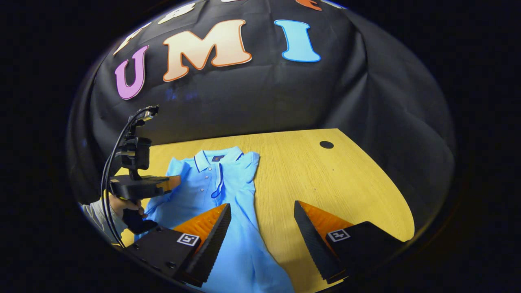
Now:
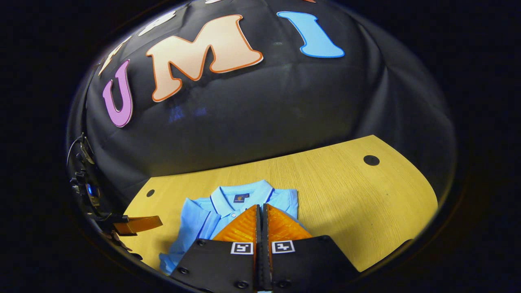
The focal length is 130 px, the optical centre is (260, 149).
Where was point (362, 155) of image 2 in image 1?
[319, 140]
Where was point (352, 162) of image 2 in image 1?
[309, 143]
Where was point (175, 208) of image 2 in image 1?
[164, 167]
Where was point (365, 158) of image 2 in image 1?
[322, 142]
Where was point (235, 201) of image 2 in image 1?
[213, 160]
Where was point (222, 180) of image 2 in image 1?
[205, 147]
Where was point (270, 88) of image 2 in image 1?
[252, 81]
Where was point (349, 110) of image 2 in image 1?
[316, 105]
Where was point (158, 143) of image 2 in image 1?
[158, 115]
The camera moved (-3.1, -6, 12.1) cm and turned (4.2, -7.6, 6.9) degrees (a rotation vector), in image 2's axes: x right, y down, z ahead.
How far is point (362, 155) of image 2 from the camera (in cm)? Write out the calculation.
In image 1: (319, 140)
Lens distortion: too large to triangulate
Depth by eye ≈ 31.7 cm
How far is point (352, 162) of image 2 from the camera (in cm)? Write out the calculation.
In image 1: (309, 143)
Lens distortion: too large to triangulate
Depth by eye ≈ 31.0 cm
